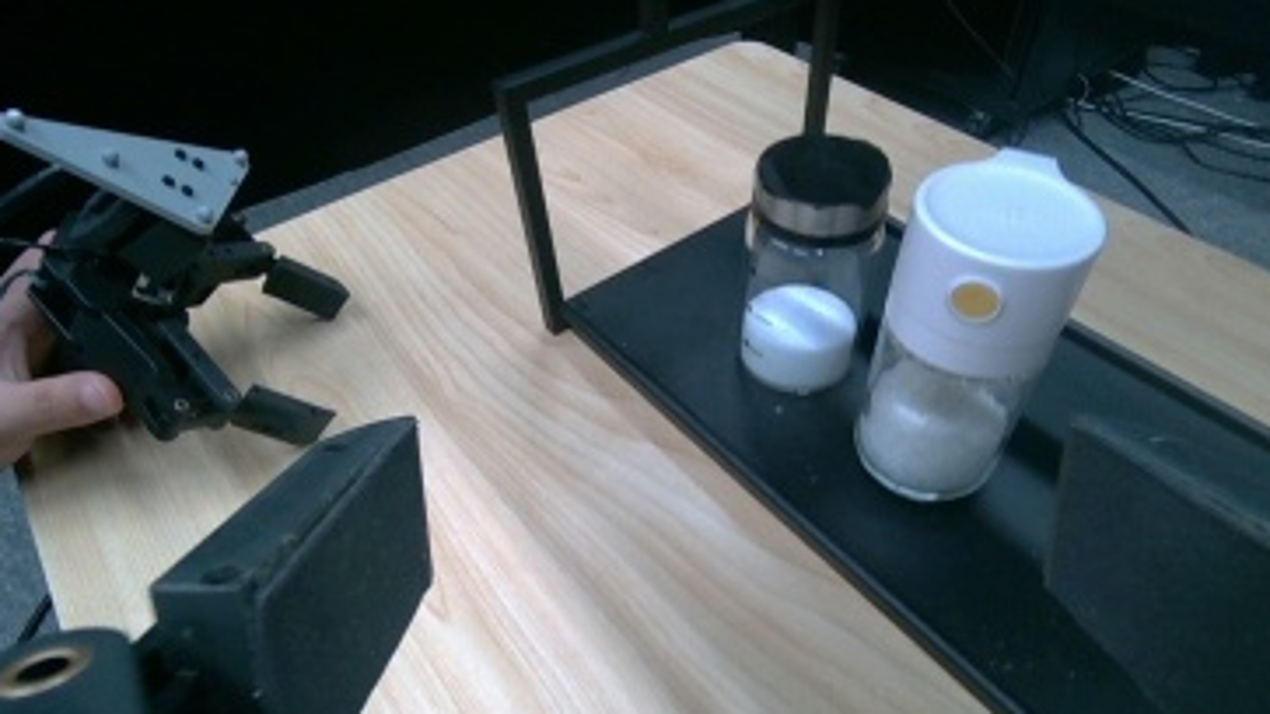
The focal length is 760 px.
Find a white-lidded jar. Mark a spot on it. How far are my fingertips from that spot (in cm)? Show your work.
Where the fingertips would meet: pixel (723, 457), depth ≈ 11.2 cm
White-lidded jar: pixel (1005, 232), depth ≈ 23.5 cm
Ahead = object depth - fingertip depth = 23.5 - 11.2 = 12.3 cm
Right of the fingertips ≈ 9.8 cm
Down from the fingertips ≈ -6.1 cm
Straight-line distance = √(ahead² + right² + down²) = √(12.3² + 9.8² + (-6.1)²) = 16.9 cm
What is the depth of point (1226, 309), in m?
0.419
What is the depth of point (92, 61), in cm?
107.4
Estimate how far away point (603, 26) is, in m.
1.659
